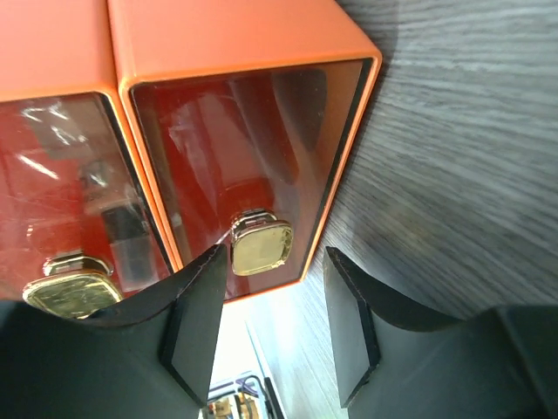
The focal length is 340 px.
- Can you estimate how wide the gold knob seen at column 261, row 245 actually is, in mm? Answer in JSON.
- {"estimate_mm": 27}
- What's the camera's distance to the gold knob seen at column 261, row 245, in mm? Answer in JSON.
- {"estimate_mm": 141}
